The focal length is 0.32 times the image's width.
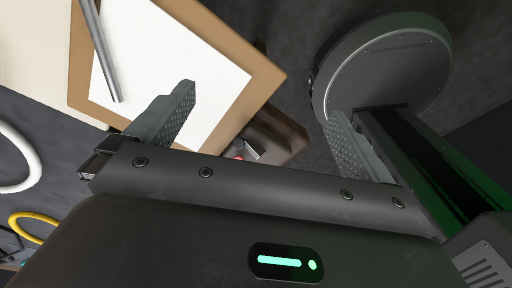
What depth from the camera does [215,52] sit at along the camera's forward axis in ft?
0.748

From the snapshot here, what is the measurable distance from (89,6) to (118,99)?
111mm

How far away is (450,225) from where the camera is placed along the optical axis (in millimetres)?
418

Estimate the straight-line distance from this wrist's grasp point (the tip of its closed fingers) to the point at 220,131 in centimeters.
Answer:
17.7

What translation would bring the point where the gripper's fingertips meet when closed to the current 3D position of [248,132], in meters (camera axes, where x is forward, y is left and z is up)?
(0.148, 0.019, -0.012)

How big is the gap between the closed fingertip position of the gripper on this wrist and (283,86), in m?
0.927

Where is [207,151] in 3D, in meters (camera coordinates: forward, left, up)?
(0.345, 0.092, -0.014)

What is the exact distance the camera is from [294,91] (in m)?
1.034

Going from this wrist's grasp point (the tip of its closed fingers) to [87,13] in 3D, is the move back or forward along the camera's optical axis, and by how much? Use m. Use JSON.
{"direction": "forward", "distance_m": 0.047}

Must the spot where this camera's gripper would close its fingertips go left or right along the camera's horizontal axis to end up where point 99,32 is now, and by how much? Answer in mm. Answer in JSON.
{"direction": "left", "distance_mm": 189}

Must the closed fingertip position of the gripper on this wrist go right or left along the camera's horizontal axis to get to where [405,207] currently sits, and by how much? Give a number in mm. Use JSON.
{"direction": "right", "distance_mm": 48}

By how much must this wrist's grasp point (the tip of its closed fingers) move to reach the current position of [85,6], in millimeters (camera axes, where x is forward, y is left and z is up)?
(43, 188, 115)

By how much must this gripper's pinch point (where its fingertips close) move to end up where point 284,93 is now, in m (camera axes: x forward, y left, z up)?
(0.894, -0.157, 0.260)

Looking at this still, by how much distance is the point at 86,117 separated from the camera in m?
0.309

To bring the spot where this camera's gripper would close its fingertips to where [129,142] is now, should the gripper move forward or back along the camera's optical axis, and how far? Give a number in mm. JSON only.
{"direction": "back", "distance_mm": 86}

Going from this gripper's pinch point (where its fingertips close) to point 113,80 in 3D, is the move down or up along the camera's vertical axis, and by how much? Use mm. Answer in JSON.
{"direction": "up", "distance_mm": 56}

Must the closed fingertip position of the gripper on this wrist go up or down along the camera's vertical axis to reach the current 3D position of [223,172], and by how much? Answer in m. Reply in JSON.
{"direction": "down", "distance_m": 0.040}

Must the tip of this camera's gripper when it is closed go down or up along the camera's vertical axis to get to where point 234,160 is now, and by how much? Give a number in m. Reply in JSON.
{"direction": "down", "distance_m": 0.037}
